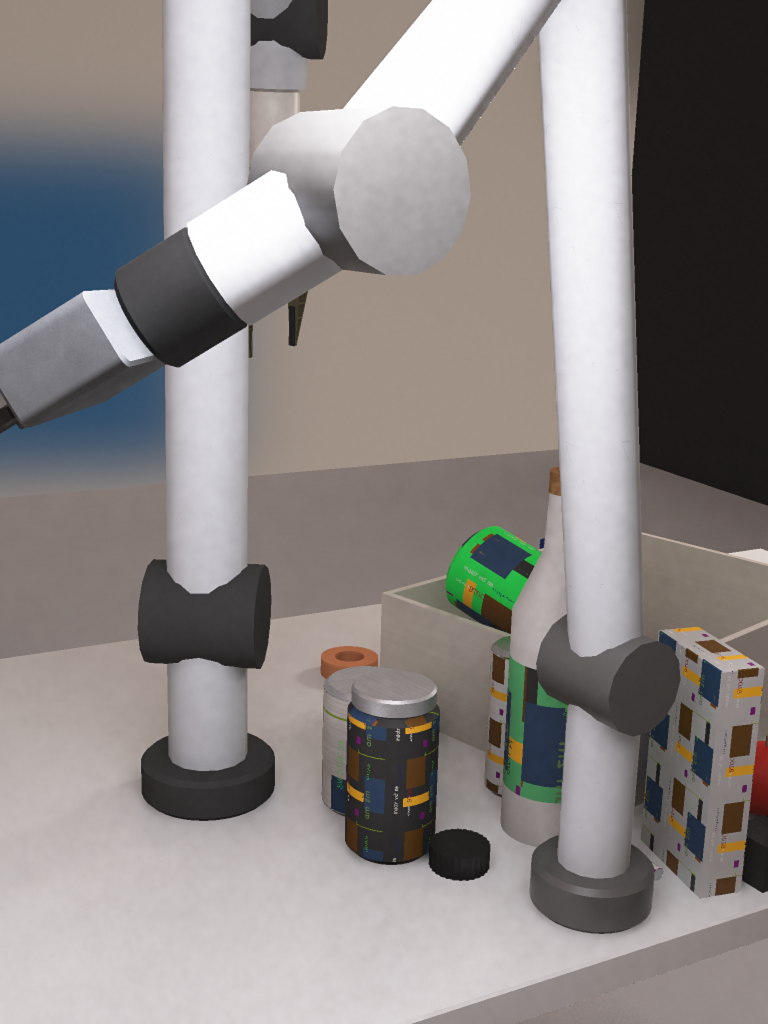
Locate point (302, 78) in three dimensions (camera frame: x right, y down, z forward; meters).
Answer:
(-0.078, -0.414, 1.193)

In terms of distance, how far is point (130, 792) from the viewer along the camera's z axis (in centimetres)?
107.1

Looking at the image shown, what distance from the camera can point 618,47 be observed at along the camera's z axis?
2.384ft

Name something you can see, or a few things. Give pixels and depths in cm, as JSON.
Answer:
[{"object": "jar", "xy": [391, 766], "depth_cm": 94.0}, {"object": "cap", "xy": [459, 854], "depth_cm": 95.0}]

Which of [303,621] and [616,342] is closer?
[616,342]

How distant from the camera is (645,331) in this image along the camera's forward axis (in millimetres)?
6342

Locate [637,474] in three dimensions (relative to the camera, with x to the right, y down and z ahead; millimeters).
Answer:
(166, -25, 819)

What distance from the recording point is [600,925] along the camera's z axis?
0.879 meters

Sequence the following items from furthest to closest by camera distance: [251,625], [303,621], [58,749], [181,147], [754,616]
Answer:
1. [303,621]
2. [754,616]
3. [58,749]
4. [251,625]
5. [181,147]

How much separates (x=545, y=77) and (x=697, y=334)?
5.453 meters

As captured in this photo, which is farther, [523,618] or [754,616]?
[754,616]

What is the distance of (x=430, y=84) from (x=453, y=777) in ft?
2.322

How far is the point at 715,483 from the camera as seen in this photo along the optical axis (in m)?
5.946

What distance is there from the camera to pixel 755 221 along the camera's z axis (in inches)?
218.70

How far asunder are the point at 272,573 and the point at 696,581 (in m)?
3.113

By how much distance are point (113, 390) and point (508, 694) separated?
0.517 m

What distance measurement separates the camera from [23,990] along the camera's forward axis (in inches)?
31.72

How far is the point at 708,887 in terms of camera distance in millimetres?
932
